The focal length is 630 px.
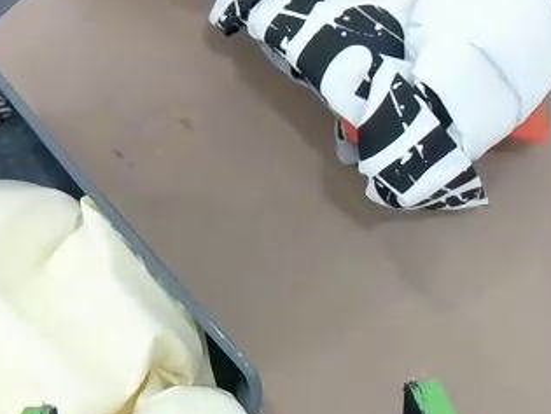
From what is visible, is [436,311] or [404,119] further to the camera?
[436,311]

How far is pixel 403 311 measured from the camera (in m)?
0.467

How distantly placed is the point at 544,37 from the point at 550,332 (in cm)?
22.5

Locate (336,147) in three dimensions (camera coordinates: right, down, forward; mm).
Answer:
(46, -45, 474)

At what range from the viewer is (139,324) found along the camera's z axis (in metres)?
0.351

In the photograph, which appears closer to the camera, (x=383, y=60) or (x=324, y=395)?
(x=383, y=60)

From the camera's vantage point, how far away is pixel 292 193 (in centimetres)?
47.9

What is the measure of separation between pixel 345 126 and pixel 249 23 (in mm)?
97

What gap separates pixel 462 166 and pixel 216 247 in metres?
0.191

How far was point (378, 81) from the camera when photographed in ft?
1.252

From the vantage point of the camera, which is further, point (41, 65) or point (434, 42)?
point (41, 65)

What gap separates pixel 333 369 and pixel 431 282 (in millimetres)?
99

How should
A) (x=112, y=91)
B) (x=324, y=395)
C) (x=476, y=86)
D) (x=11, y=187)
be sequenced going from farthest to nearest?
1. (x=112, y=91)
2. (x=324, y=395)
3. (x=11, y=187)
4. (x=476, y=86)

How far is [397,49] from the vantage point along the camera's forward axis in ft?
1.308

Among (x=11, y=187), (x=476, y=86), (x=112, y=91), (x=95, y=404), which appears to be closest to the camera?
(x=95, y=404)

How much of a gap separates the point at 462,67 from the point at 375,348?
21.4 cm

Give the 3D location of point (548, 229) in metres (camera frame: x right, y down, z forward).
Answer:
(0.220, 0.017, 0.478)

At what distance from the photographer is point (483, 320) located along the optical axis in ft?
1.531

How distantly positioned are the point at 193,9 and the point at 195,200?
159 mm

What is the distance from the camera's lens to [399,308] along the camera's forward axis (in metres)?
0.467

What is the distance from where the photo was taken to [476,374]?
46.0cm

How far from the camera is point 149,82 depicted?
49.1cm

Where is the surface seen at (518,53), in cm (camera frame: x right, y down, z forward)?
(16.0, -10.0, 38.7)
